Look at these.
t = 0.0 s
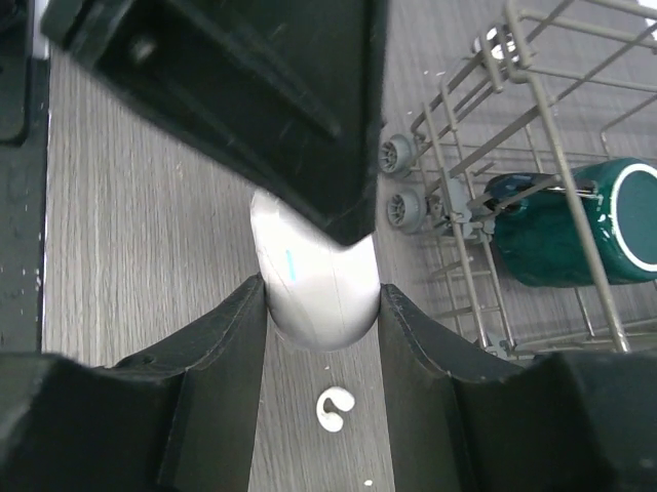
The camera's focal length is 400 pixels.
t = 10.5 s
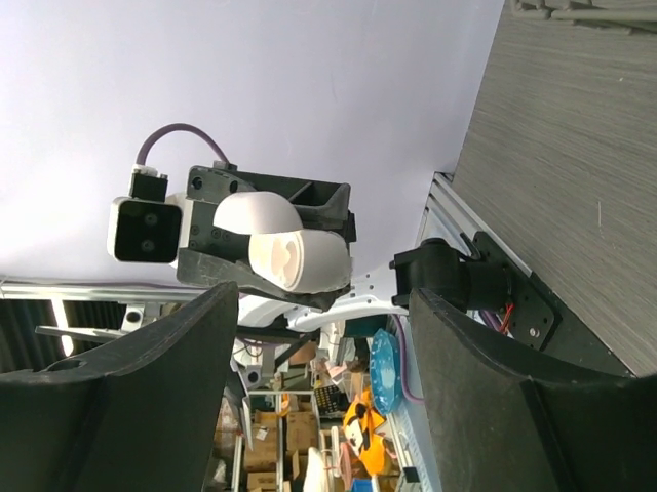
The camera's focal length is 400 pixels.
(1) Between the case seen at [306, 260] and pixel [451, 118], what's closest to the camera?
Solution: The case seen at [306, 260]
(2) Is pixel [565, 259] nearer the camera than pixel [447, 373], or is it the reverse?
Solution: Pixel [447, 373]
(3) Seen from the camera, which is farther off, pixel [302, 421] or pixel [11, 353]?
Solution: Pixel [302, 421]
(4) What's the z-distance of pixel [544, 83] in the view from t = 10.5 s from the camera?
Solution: Approx. 471 mm
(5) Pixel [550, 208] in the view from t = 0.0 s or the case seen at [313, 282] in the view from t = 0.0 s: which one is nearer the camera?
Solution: The case seen at [313, 282] in the view from t = 0.0 s
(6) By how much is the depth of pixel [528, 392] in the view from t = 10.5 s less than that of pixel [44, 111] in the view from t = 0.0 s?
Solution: 208 mm
